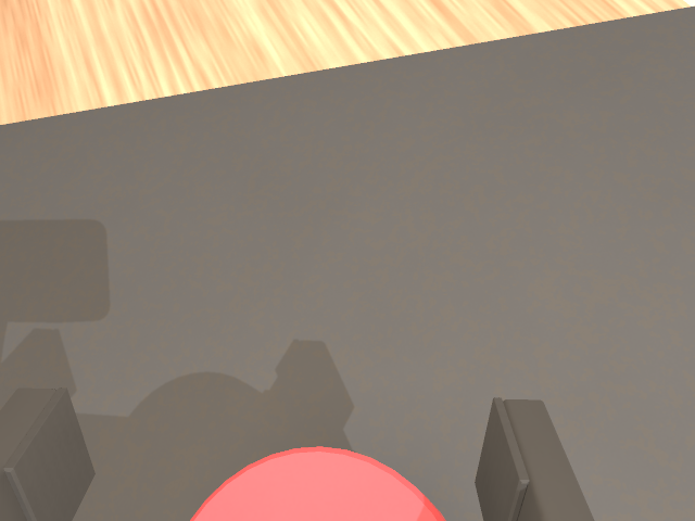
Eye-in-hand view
(1) The point at column 387, row 433 and the point at column 263, row 41: distance (m)? Answer in JSON.
Solution: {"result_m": 0.202}
(2) Is the point at column 35, row 176 less than 0.2 m from the camera? Answer in JSON.
Solution: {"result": false}
(3) If you stretched a string from the point at column 589, row 106 straight to the point at column 143, row 502, how long would it be (m)? Answer in JSON.
Solution: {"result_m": 0.225}
(4) Find the depth of the point at column 589, row 106. Measure in m. Answer in JSON.
Solution: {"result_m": 0.215}
(5) Please tell me the depth of the point at column 336, row 248 as seen from the camera. Measure in m. Answer in JSON.
Solution: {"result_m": 0.206}
(6) Taking the point at column 636, row 165 as the closer one, how much farther is the point at column 263, row 41 (m)? Answer in JSON.
Solution: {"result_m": 0.068}
(7) Can you tell how far the point at column 387, row 433 is from the camera (m)? Answer in JSON.
Solution: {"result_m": 0.172}
